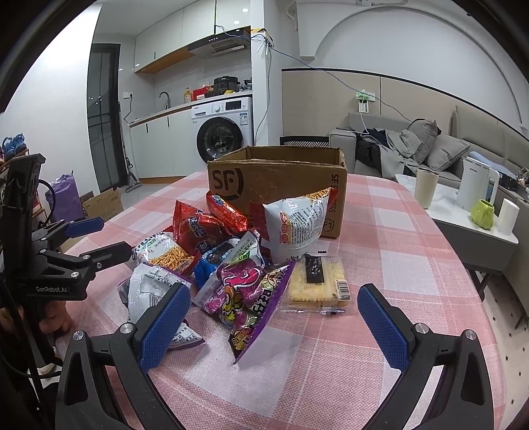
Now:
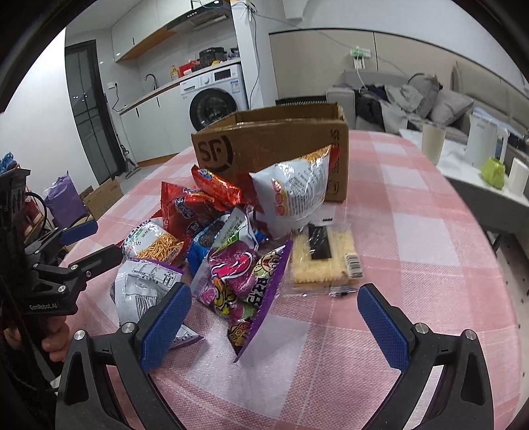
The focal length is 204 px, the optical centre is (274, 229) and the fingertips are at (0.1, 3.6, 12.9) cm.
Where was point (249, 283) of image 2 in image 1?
[256, 293]
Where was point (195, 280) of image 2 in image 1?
[201, 292]
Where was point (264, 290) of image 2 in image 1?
[268, 300]
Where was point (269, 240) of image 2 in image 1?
[270, 265]
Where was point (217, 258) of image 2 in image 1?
[228, 271]
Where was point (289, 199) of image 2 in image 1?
[293, 230]
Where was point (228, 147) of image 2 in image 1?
[240, 179]
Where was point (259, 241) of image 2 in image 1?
[264, 262]
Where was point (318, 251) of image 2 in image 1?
[313, 276]
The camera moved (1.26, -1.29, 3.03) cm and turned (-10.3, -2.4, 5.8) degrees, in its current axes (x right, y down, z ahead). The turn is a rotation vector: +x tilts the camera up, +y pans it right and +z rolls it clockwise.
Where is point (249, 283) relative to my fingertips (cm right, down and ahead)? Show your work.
Match in image 1: (256, 293)
Lens distortion: small
Corrected for the turn = (256, 293) rotated by (10.3, 2.4, -5.8) degrees = (270, 255)
Shift in y = 255 − 283 = -28 px
Pixels from centre = 255 − 229 = 26 px
Depth = (focal length × move down − pixels from centre × move ahead) / shift = (204 × (-1.29) − 26 × 3.03) / (-28) = (-263.16 − 78.78) / (-28) = -341.94 / (-28) = 12.2 cm
Right of the camera ≈ -1.5 cm
Down from the camera ≈ 3.4 cm
From the fingertips = (right, down, depth) − fingertips = (-1.5, 3.4, 12.2) − (0.1, 3.6, 12.9) = (-1.6, -0.2, -0.7) cm
If I closed now, would that point be between the fingertips? yes
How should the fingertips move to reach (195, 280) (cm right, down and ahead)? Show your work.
Match in image 1: (201, 292)
Lens distortion: small
Corrected for the turn = (201, 292) rotated by (10.3, 2.4, -5.8) degrees = (218, 259)
Shift in x = 218 − 195 = 23 px
Pixels from centre = 218 − 274 = -56 px
Depth = (focal length × move right − pixels from centre × move ahead) / shift = (204 × 1.26 − (-56) × 3.03) / 23 = (257.04 − (-169.68)) / 23 = 426.72 / 23 = 18.6 cm
Right of the camera ≈ -7.8 cm
Down from the camera ≈ 5.1 cm
From the fingertips = (right, down, depth) − fingertips = (-7.8, 5.1, 18.6) − (0.1, 3.6, 12.9) = (-7.9, 1.5, 5.7) cm
If I closed now, would that point be between the fingertips? no
